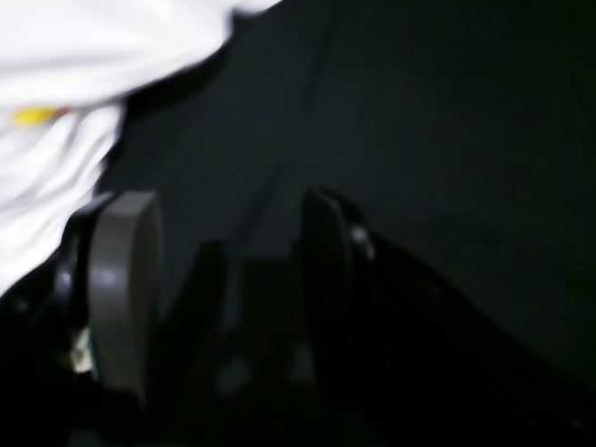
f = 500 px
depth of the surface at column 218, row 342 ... 23.6 cm
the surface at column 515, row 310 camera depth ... 27.0 cm
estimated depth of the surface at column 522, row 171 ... 29.7 cm
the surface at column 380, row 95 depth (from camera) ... 29.5 cm
